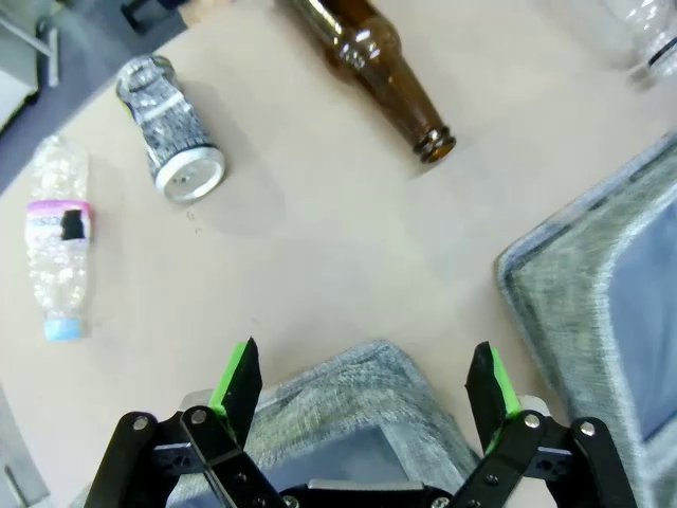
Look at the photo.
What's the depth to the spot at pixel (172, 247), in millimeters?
271 mm

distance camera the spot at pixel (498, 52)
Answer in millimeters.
246 mm

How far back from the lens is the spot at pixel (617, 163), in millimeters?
227 mm

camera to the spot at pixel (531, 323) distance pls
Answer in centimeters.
21.8 cm

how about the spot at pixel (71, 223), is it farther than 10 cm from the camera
Yes

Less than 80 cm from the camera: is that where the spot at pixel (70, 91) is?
No

